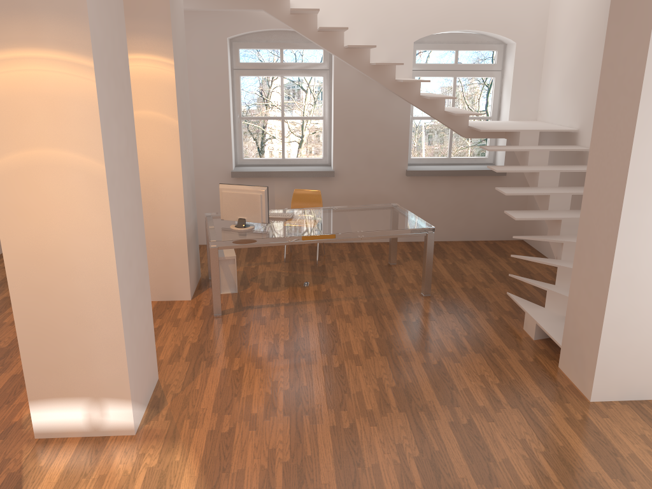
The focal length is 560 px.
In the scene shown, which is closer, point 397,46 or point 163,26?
point 163,26

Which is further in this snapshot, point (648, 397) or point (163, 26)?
point (163, 26)

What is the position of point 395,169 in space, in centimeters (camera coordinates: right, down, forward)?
(92, -100, 746)

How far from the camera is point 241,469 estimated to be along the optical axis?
335 centimetres

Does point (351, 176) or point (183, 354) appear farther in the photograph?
point (351, 176)

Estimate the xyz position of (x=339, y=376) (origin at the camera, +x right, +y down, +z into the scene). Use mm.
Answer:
(106, 1020, 4361)

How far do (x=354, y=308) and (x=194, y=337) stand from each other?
5.19 feet

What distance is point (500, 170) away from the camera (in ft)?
19.0

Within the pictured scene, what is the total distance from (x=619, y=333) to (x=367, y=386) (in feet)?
5.92

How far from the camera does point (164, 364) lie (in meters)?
4.53

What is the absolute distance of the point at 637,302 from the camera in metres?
3.83

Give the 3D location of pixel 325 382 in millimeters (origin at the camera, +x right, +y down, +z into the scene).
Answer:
(-2, 1045, 4280)

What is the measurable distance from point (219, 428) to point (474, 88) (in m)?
7.42

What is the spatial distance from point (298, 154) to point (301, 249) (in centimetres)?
256

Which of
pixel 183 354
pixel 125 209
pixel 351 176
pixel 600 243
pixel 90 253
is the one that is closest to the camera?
pixel 90 253

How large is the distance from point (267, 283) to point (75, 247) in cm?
311

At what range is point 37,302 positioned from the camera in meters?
3.34

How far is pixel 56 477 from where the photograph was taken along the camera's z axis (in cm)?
327

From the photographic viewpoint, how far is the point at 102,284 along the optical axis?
334 cm

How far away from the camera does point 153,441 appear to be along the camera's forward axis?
11.8ft

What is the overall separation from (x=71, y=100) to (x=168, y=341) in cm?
248

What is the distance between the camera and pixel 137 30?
197 inches

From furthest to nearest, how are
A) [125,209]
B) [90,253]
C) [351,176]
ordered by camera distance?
[351,176] > [125,209] > [90,253]
